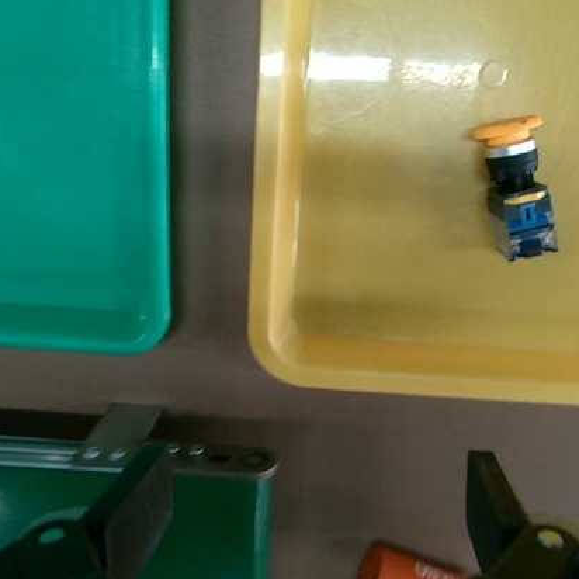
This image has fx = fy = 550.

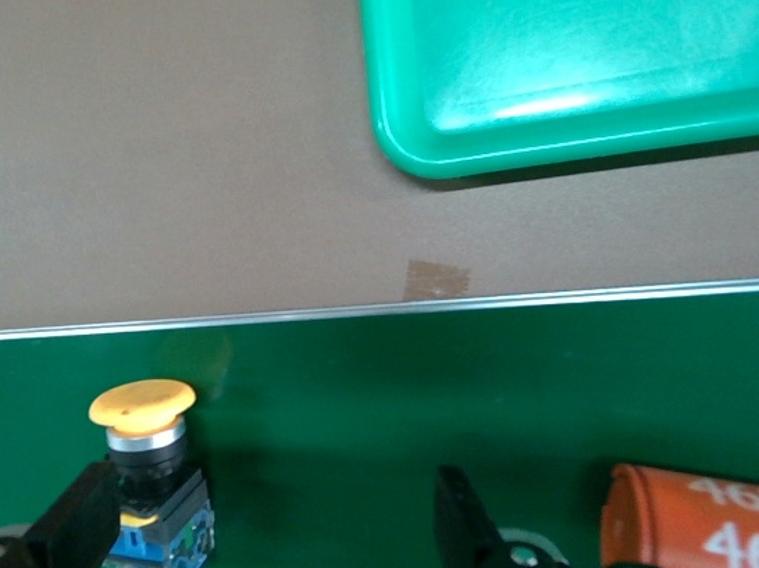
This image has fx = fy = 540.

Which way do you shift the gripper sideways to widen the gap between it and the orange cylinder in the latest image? left
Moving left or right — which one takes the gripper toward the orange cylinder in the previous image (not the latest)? right
